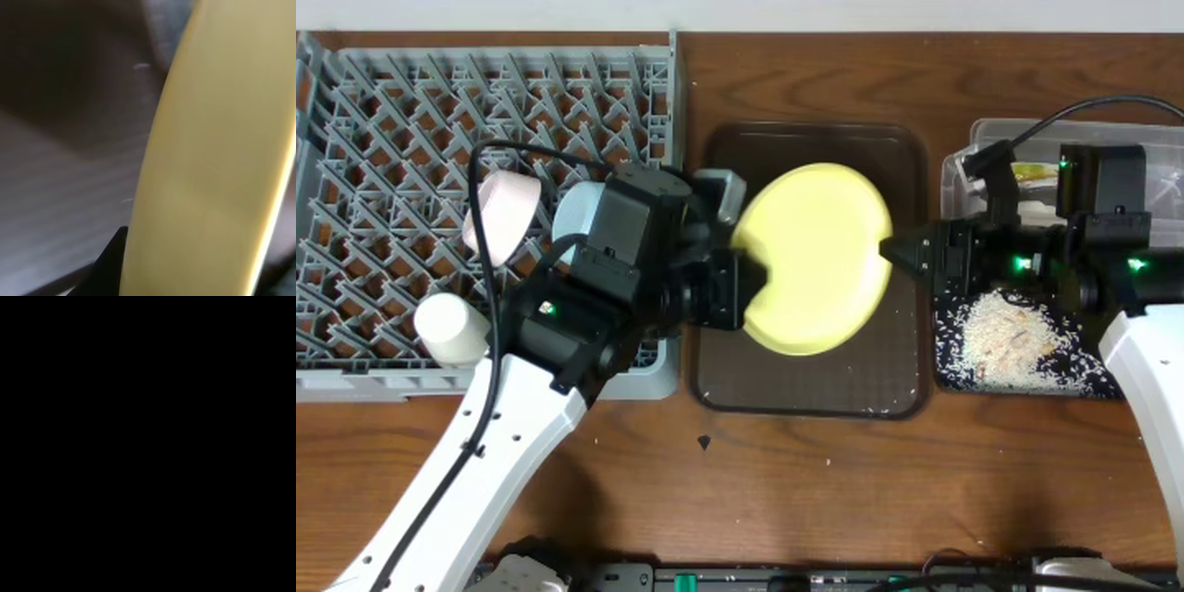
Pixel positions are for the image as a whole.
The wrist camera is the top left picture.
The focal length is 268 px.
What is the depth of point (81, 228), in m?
0.307
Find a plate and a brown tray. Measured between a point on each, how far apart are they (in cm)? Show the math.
Plate: pixel (229, 164), depth ≈ 5.9 cm
Brown tray: pixel (7, 164), depth ≈ 27.6 cm
Offset across the image ≈ 16.5 cm
Depth offset = 27.6 - 5.9 = 21.7 cm
Total distance = √(offset across the image² + depth offset²) = √(16.5² + 21.7²) = 27.3 cm
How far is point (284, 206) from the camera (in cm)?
50.3
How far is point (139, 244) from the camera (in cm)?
6.5
